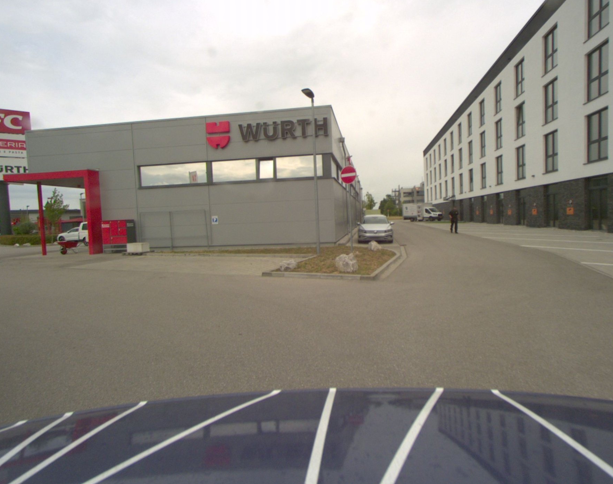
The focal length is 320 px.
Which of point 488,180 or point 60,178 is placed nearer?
point 60,178

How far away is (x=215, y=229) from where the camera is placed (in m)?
16.3

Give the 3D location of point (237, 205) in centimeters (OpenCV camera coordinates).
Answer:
(-331, -181, 1587)

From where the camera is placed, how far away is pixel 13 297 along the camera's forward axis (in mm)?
8586

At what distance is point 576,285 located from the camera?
6.03m

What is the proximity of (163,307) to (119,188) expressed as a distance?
13198 mm

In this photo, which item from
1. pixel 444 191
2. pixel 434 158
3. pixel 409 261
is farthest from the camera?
pixel 434 158

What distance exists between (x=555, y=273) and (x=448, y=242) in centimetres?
925

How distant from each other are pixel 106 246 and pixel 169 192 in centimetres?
413

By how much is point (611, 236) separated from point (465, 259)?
386 inches

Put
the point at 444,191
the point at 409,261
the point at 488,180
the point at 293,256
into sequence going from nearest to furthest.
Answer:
the point at 409,261
the point at 293,256
the point at 488,180
the point at 444,191

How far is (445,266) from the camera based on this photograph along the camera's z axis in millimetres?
9034

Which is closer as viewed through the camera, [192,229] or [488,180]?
[192,229]

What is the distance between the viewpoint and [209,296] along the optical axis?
7269mm

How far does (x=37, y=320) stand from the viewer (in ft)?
20.9

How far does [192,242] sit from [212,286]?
906 cm

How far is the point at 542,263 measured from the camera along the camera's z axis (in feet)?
28.3

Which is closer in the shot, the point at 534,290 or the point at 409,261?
the point at 534,290

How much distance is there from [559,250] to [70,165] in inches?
909

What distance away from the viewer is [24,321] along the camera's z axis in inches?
253

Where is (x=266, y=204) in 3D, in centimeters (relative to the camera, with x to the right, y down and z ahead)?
(-187, -182, 1554)

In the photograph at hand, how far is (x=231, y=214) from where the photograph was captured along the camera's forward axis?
52.4 ft

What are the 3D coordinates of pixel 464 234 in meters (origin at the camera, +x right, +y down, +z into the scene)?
(10.73, -0.50, 20.44)
